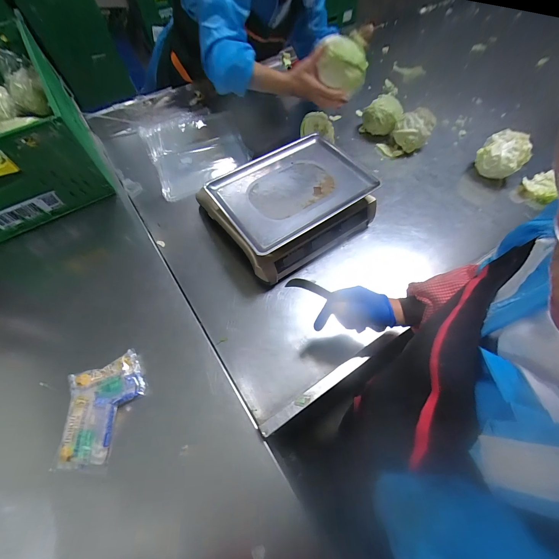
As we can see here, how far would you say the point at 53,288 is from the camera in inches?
31.11

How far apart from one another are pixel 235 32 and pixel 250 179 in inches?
11.45

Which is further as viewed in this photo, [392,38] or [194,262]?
[392,38]

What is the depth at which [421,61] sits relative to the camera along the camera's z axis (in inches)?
36.33

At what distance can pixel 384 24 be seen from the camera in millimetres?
940

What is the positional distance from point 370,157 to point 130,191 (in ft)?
2.23

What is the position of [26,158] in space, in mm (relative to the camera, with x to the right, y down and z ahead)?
(-532, -254, 585)

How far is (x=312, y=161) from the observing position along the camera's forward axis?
2.123ft

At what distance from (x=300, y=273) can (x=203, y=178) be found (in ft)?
1.36

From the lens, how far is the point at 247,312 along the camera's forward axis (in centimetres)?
61.8

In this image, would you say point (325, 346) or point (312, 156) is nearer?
point (325, 346)

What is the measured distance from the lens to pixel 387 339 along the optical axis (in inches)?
20.92

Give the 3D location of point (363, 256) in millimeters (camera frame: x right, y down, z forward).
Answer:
(205, -57, 673)

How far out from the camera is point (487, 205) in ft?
2.31

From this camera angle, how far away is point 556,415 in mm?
141

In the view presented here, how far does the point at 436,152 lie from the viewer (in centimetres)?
78.6

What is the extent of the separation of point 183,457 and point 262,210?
1.611ft

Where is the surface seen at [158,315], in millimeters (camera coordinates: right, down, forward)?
(-273, 80, 627)

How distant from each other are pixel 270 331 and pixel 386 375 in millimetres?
235

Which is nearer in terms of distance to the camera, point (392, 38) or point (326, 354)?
point (326, 354)

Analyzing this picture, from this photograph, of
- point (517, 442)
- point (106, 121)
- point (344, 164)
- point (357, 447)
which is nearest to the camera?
point (517, 442)

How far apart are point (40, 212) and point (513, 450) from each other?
3.027 ft

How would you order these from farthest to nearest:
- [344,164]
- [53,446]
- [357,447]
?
[53,446] > [344,164] > [357,447]
